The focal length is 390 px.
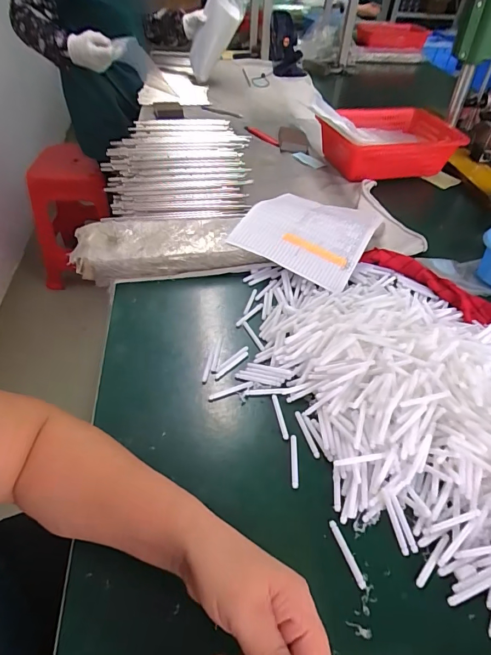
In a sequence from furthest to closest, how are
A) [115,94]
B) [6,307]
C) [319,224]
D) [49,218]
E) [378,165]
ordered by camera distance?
[6,307] > [49,218] > [115,94] > [378,165] > [319,224]

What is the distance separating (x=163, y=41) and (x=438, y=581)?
149.1 centimetres

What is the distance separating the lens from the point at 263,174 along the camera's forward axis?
86.8cm

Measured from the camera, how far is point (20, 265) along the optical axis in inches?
60.67

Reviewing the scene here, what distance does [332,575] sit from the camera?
1.149 feet

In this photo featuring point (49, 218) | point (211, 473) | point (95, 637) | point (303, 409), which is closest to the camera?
point (95, 637)

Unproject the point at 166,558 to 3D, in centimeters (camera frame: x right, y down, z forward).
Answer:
(-6.1, 17.8, 30.0)

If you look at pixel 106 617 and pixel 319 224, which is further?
pixel 319 224

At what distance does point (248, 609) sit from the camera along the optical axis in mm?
243

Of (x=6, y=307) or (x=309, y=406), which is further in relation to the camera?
(x=6, y=307)

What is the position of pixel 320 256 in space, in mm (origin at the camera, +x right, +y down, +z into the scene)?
(123, -116, 637)

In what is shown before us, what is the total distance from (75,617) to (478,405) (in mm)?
432

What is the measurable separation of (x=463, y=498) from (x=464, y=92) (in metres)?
0.982

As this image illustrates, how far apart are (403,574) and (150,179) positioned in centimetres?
67.5

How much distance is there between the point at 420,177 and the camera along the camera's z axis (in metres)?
0.920

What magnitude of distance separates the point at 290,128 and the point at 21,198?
1004mm

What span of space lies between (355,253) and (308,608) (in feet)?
1.674

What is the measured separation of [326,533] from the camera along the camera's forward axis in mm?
375

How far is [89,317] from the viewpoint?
165.6 cm

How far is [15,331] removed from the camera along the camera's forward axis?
5.255ft

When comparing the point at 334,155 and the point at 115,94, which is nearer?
the point at 334,155

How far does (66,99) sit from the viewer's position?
1.182 m

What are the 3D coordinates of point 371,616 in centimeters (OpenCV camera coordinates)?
(10.7, 24.7, 33.2)
